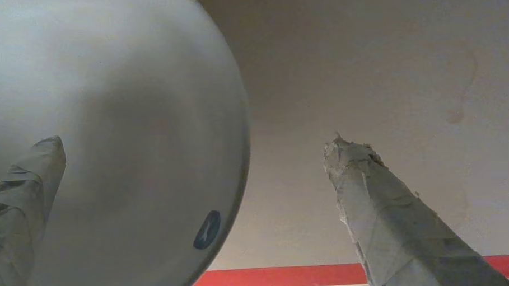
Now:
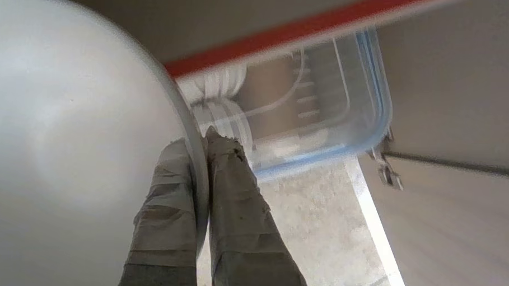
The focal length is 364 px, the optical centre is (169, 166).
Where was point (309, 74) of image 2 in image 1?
hidden
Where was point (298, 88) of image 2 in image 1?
hidden
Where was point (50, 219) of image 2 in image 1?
out of view
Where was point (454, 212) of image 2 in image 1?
out of view
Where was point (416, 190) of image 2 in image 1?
out of view
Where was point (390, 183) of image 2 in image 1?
out of view
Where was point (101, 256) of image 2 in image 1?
out of view
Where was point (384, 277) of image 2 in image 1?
out of view
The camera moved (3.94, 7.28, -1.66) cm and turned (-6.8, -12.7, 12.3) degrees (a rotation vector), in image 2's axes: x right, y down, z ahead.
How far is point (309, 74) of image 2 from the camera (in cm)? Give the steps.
Same point in image 1: hidden, so can't triangulate
Estimated depth: about 37.7 cm
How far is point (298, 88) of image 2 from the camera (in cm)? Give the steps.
Same point in image 1: hidden, so can't triangulate
Estimated depth: about 37.7 cm
